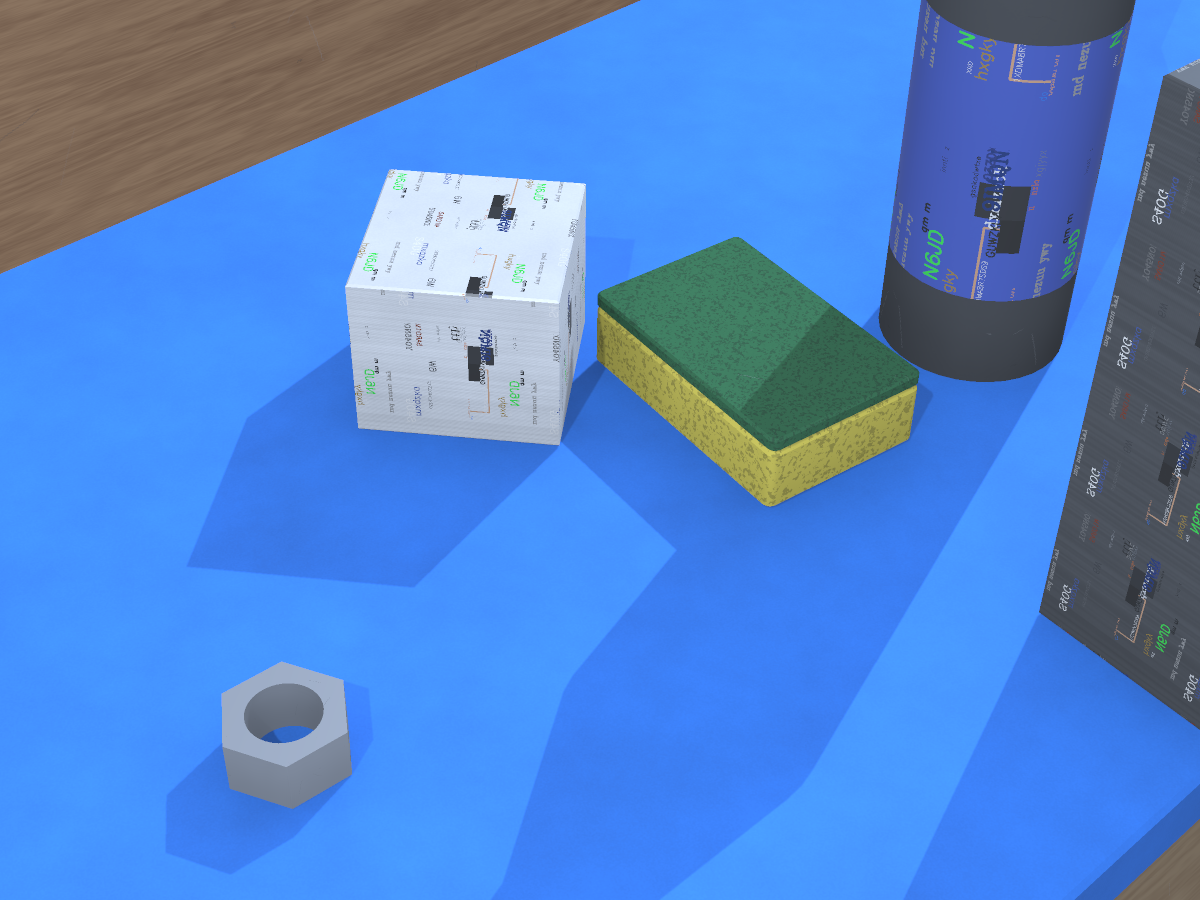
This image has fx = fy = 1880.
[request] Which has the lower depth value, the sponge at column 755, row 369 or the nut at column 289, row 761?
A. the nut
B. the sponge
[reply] A.
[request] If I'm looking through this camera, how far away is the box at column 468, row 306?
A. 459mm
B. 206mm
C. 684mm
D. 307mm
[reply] C.
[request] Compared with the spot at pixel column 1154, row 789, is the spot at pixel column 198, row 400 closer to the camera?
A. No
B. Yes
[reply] A.
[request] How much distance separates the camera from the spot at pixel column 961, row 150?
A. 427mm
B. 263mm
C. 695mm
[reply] C.
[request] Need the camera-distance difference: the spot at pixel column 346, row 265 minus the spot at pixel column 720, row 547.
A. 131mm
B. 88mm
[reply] A.
